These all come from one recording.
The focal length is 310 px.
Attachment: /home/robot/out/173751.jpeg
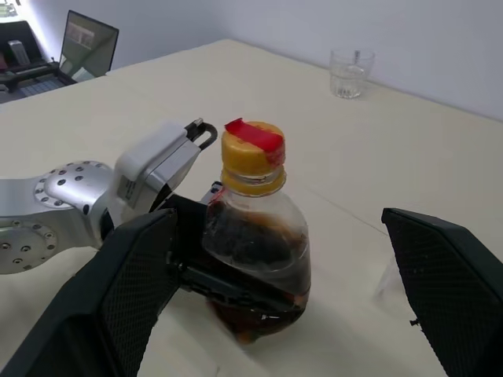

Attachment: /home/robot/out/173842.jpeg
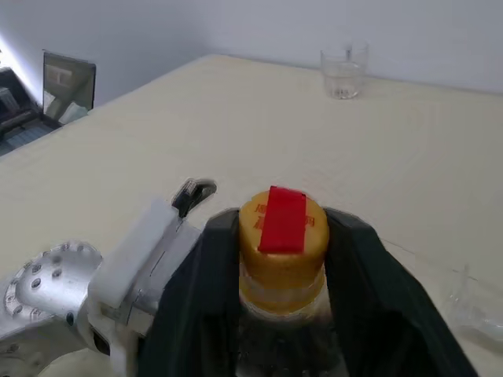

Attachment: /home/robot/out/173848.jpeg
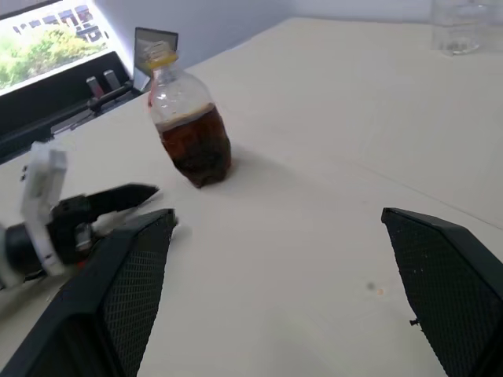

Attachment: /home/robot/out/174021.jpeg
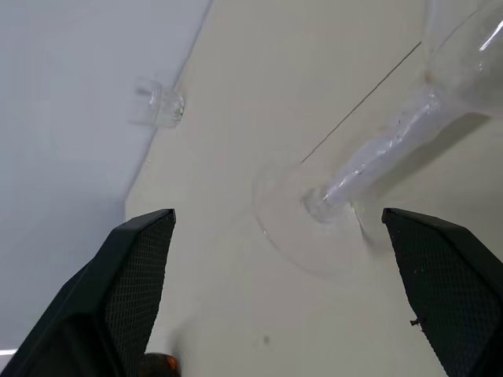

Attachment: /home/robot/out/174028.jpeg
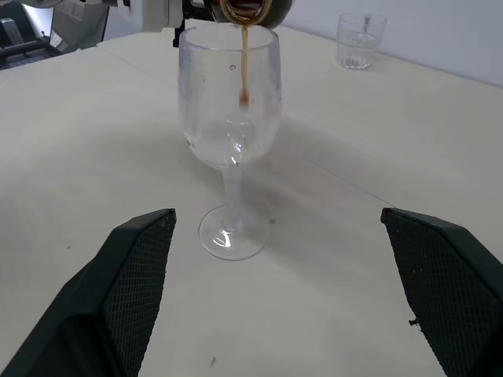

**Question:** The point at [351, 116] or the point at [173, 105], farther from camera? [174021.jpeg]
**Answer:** point at [173, 105]

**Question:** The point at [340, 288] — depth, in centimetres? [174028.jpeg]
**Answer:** 25.6

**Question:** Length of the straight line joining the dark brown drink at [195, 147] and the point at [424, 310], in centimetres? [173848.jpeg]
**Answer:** 28.5

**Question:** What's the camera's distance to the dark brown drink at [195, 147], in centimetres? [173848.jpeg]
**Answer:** 33.4

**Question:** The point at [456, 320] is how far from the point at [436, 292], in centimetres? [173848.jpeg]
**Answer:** 0.8

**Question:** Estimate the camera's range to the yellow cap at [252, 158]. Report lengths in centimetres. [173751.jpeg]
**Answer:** 12.7

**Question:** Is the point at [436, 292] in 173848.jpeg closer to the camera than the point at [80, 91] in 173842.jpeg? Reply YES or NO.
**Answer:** YES

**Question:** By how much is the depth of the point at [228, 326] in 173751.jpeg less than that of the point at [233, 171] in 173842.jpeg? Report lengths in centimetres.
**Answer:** 20.6

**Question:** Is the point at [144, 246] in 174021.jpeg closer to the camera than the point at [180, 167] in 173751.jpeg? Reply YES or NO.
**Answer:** YES

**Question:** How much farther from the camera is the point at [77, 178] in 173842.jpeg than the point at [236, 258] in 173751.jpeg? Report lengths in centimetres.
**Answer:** 32.6

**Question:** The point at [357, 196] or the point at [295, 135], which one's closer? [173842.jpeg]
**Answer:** point at [357, 196]

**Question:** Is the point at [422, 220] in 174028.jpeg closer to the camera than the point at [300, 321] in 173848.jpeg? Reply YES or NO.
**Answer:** YES

